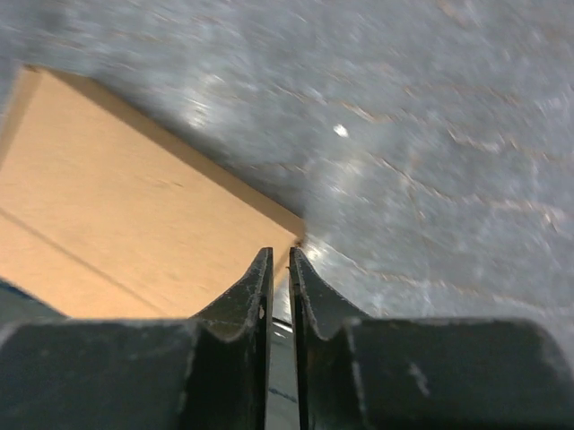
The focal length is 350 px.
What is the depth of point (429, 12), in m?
0.215
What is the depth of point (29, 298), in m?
0.280
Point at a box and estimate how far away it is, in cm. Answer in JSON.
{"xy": [122, 224], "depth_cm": 20.7}
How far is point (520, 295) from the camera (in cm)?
25.9
